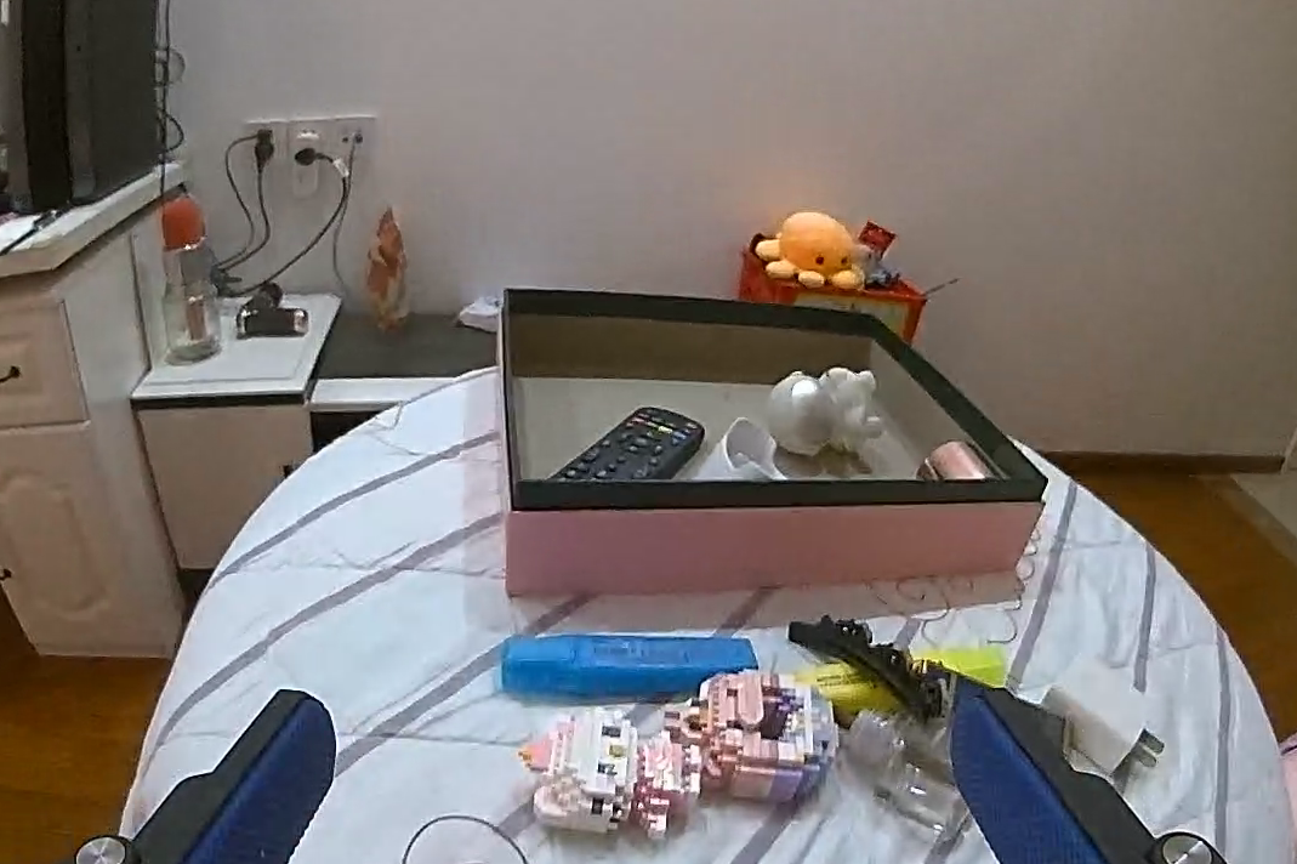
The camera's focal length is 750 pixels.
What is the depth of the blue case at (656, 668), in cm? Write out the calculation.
Actual size: about 10.1 cm
Edge pixels: (501, 668), (755, 668)
Apparent size = 755 - 501 = 254 px
Depth = focal length * actual size / apparent size = 750 * 10.1 / 254 = 29.8 cm
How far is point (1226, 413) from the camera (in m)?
2.108
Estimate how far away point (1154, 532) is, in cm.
183.8
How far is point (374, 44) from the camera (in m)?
1.100
